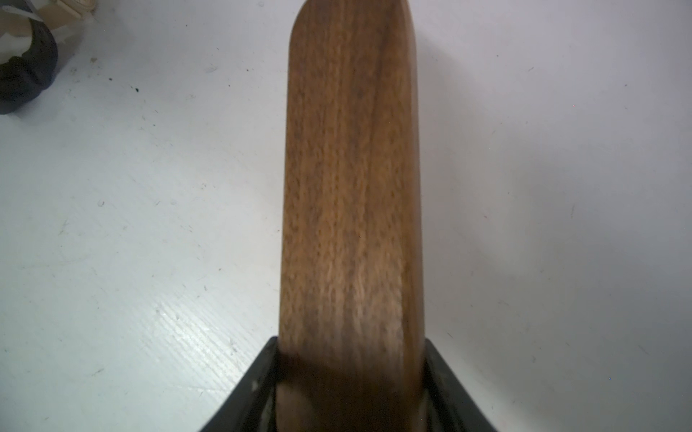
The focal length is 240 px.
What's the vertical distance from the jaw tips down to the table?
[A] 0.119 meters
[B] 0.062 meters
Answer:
B
